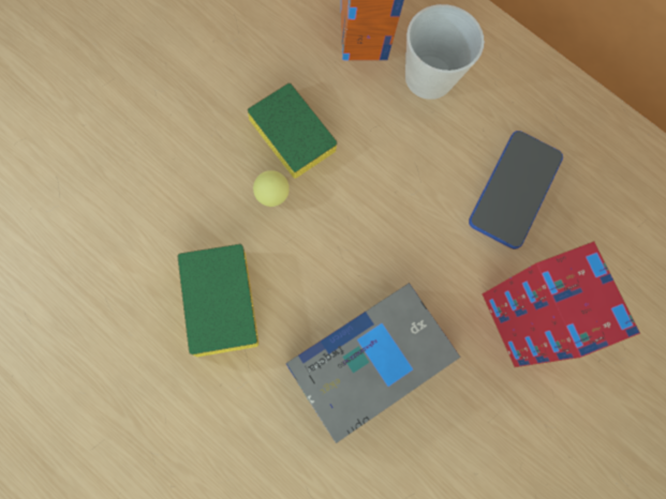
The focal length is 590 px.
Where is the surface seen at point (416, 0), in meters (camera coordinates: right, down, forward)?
(0.114, -0.340, 0.809)

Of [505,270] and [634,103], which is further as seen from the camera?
[634,103]

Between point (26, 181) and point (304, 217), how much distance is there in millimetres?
340

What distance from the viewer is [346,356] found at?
25.46 inches

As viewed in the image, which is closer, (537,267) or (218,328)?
(537,267)

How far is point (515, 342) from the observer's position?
0.664 meters

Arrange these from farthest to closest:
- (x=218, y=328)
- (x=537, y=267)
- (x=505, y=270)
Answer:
(x=505, y=270)
(x=218, y=328)
(x=537, y=267)

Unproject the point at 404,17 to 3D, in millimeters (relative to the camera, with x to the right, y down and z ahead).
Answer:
(97, -314, 801)

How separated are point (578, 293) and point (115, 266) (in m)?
0.504

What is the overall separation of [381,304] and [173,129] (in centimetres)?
34.1

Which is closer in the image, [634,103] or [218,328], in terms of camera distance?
[218,328]

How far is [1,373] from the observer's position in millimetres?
655

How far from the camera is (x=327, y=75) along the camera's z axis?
0.772 meters

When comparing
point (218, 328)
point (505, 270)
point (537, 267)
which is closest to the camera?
point (537, 267)

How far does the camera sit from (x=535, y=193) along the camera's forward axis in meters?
0.741

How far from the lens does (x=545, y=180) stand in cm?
74.6

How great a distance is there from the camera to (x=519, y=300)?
615 millimetres

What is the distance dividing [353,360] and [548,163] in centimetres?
35.6

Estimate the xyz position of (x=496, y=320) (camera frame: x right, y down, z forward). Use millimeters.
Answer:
(191, 84, 697)

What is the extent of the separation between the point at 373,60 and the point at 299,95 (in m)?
0.122

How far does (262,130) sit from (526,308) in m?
0.368

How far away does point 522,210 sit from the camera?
2.407 ft

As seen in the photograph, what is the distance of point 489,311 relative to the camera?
2.317 ft
